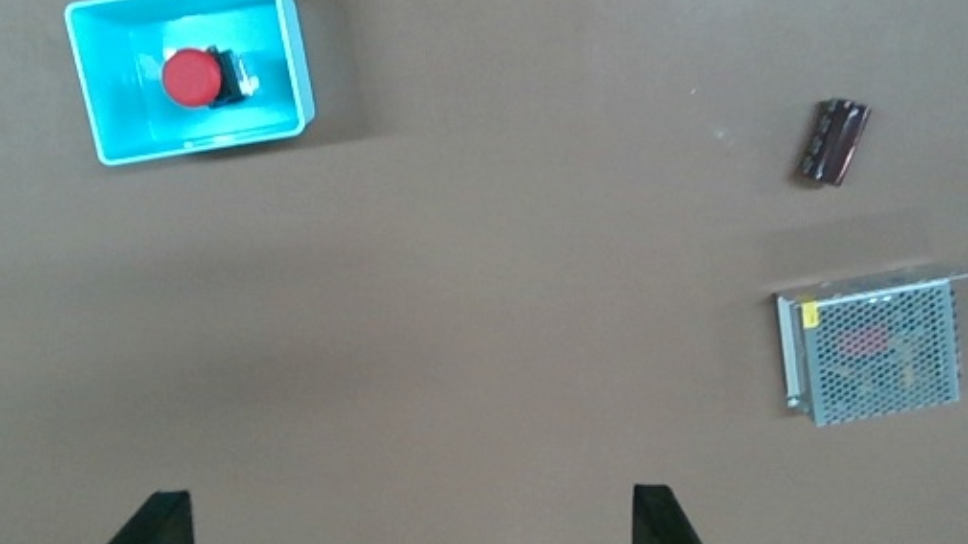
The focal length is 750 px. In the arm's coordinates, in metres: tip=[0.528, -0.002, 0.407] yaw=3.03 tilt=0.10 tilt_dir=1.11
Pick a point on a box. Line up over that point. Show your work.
Box: pixel (96, 110)
Where the gripper would land: (468, 207)
Offset right in the image ~ -0.250 m
Offset up in the image ~ 0.082 m
Image right, in the arm's axes = (cos(yaw), sin(yaw)) = (cos(3.03), sin(3.03)) = (-0.994, 0.111)
Image up, in the arm's axes = (-sin(yaw), cos(yaw)) = (-0.111, -0.994)
Move = offset right * image right + offset up * image up = -0.250 * (-0.994, 0.111) + 0.082 * (-0.111, -0.994) = (0.239, -0.109) m
Goal = tip + move = (0.528, -0.002) + (0.239, -0.109) = (0.767, -0.111) m
Length of the move = sqrt(0.239**2 + (-0.109)**2) = 0.263 m
Lined up already (within 0.02 m)? 0.263 >= 0.02, so no
